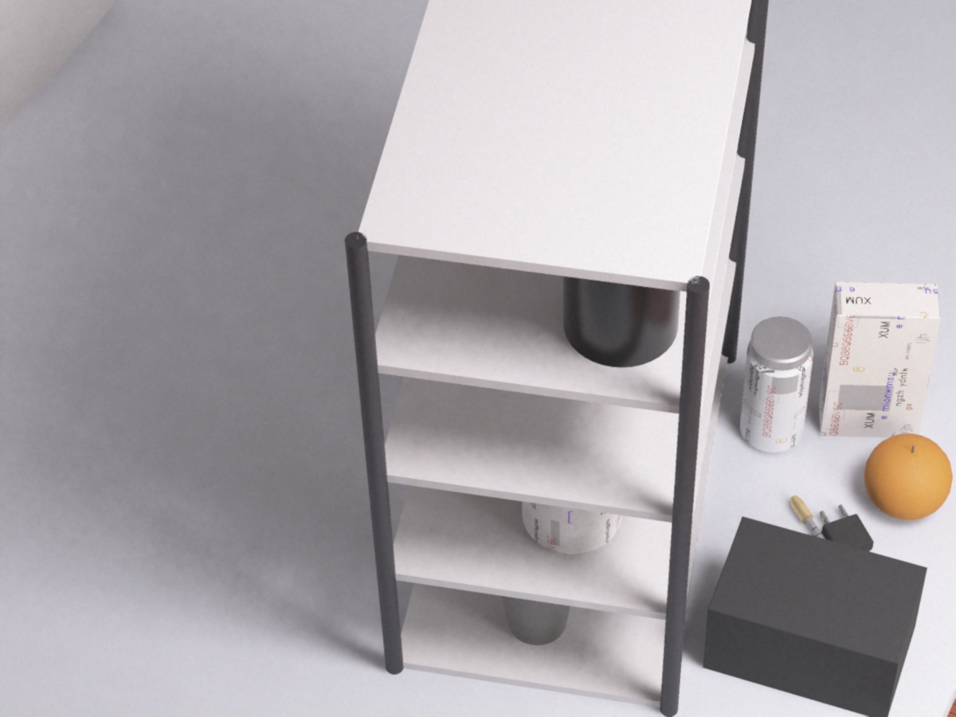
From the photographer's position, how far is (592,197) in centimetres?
176.2

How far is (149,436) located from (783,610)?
0.645 m

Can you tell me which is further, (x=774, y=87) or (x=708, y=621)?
(x=774, y=87)

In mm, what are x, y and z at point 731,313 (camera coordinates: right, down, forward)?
(241, -43, 2327)

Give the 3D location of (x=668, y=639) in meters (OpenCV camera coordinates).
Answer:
(0.159, 0.234, 2.040)

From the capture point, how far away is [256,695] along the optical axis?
215.5cm

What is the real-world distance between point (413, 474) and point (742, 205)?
45.4 cm

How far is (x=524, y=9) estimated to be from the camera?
189.2 cm

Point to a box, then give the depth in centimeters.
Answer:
[813,617], 208.2 centimeters

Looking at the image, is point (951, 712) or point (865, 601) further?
point (951, 712)

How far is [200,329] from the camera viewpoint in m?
2.429

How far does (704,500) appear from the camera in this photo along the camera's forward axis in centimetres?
228.0

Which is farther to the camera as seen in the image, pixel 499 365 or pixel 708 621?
pixel 708 621

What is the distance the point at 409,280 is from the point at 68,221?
2.406 ft

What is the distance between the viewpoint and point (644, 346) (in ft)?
5.982

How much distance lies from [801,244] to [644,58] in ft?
2.197

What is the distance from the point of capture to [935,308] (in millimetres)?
2192

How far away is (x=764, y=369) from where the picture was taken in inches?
87.56
